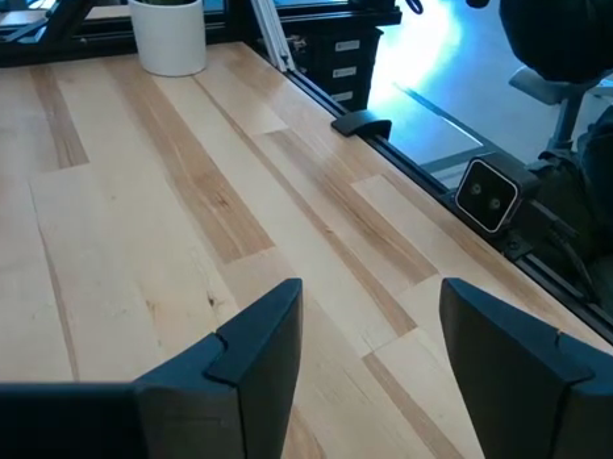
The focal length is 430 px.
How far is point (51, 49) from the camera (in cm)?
48.0
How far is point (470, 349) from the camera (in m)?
0.088
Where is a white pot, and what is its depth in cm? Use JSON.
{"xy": [167, 24], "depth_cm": 45.8}
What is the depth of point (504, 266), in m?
0.311
